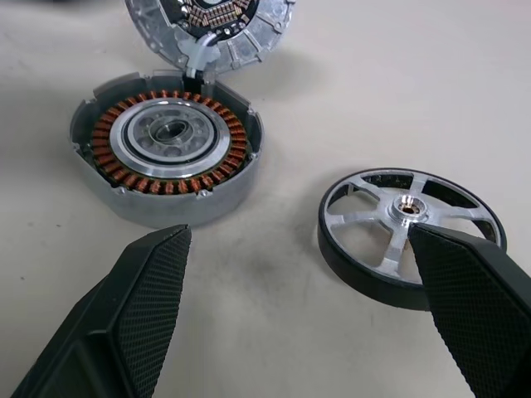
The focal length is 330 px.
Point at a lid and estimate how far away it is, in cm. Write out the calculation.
Pixel: (209, 36)
Opposite edges: (143, 38), (279, 38)
Apparent size = 279 - 143 = 136 px
Real size ~ 7.7 cm
Depth = focal length * real size / apparent size = 330 * 7.7 / 136 = 18.7 cm
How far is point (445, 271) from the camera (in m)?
0.082
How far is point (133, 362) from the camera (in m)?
0.063
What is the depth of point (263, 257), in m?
0.155
